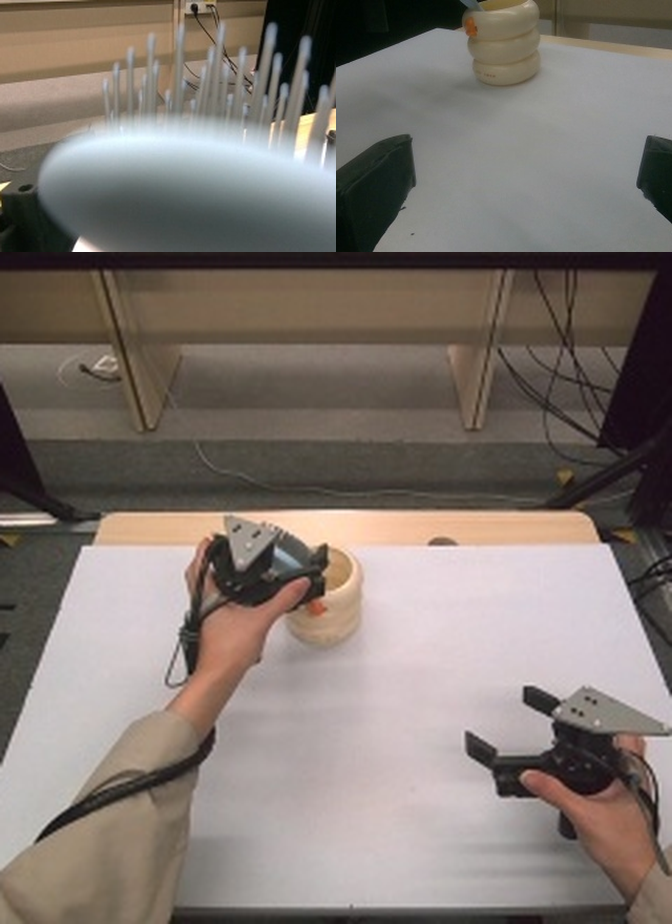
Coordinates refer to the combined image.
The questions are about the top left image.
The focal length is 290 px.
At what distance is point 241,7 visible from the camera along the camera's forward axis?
1594 mm

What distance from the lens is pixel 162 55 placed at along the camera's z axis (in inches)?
65.90

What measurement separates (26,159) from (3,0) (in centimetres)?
73.6

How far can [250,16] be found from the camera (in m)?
1.646

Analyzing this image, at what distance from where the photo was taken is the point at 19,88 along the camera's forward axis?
2.224 meters

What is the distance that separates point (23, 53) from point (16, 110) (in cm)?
63.9

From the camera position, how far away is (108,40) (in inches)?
59.87

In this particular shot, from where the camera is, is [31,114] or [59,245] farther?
[31,114]

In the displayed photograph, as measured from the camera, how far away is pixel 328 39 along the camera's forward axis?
1188 millimetres

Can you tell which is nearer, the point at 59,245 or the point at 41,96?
the point at 59,245

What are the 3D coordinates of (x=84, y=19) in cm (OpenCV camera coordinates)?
(-40.3, -52.0, 142.9)

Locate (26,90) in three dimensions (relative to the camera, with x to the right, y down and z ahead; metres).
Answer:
(-1.040, -0.260, 2.195)

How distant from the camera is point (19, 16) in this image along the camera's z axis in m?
1.330

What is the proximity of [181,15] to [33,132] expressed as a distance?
41.78 inches

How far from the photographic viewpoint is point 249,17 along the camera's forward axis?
1645 millimetres

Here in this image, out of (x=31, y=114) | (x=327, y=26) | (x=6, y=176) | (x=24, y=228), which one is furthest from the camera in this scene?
(x=31, y=114)

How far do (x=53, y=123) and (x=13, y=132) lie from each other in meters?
0.214
